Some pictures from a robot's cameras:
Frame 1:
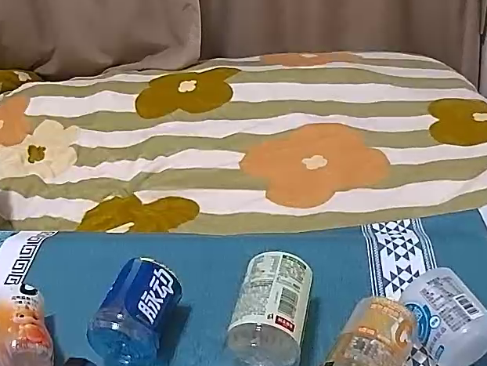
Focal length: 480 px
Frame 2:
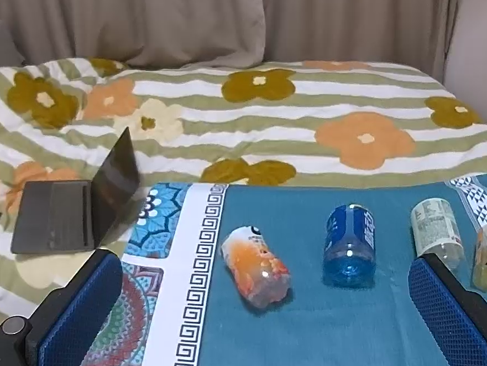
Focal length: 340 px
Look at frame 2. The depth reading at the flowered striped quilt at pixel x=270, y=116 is 42.2 in.
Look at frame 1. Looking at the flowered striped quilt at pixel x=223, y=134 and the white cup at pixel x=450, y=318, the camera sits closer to the white cup.
